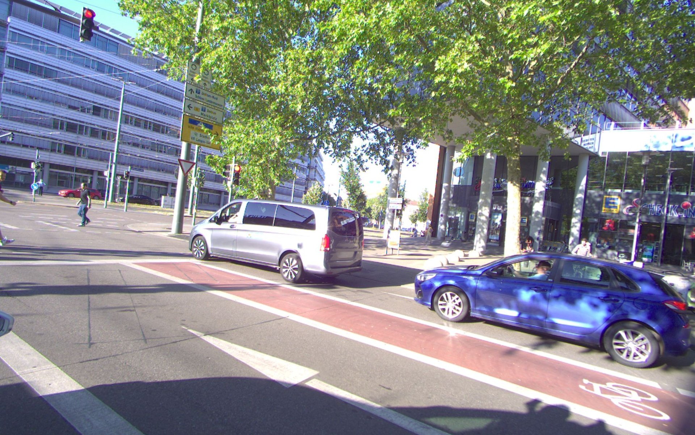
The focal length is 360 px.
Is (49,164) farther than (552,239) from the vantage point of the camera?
Yes

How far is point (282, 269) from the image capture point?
27.8 feet

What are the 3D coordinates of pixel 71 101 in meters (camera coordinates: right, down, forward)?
(-41.11, -17.92, 52.93)

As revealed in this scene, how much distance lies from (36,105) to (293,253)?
202 feet

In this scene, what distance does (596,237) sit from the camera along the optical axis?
33.9 m

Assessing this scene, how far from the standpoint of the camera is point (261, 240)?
8.99 metres

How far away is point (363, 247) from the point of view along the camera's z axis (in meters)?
9.32

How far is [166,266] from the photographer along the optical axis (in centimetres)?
871

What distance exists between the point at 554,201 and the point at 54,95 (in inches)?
2622

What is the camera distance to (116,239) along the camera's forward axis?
12.6 meters

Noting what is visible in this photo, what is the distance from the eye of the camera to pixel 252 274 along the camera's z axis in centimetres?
902

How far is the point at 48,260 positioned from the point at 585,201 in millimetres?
39517

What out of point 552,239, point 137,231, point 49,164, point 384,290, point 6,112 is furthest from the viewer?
point 49,164

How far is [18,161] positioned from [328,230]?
63.7 m

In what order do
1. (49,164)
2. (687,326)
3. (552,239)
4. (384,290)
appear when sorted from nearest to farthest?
(687,326)
(384,290)
(552,239)
(49,164)

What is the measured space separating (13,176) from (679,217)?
257 ft

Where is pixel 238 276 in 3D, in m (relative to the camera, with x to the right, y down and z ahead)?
(-2.64, 1.12, 8.48)

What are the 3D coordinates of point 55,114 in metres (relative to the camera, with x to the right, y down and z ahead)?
(-42.31, -15.65, 51.52)

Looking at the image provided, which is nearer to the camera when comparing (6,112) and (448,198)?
(448,198)

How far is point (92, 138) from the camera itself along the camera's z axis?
55.4 m

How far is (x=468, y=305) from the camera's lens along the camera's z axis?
6366 millimetres

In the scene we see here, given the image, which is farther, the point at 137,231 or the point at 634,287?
the point at 137,231

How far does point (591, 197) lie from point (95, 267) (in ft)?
128
